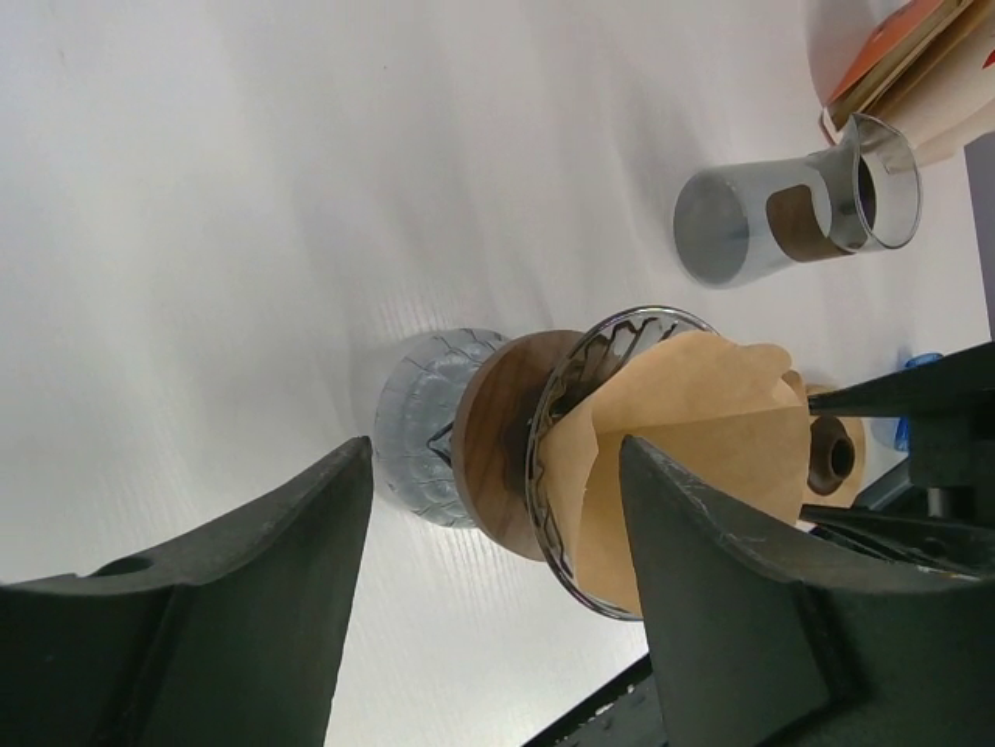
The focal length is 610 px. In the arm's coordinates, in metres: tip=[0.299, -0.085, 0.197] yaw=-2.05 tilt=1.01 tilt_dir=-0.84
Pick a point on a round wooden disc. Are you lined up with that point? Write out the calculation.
Round wooden disc: pixel (495, 411)
Spot straight below the gripper: (322, 423)
Gap right in the picture ≈ 0.042 m
Gap up in the picture ≈ 0.008 m
Picture right, in the arm's axes = (cos(yaw), sin(yaw)) = (cos(-2.05), sin(-2.05)) = (-0.461, -0.887)
Picture up, in the arm's axes = (-sin(yaw), cos(yaw)) = (0.887, -0.461)
Move = gap right × picture right + gap up × picture up = 0.042 × (-0.461, -0.887) + 0.008 × (0.887, -0.461) = (-0.012, -0.041) m
Target = tip + move = (0.299, -0.085) + (-0.012, -0.041) = (0.287, -0.126) m
Distance to move = √((-0.012)² + (-0.041)²) = 0.043 m
Lined up (within 0.02 m)? 0.043 ≥ 0.02, so no
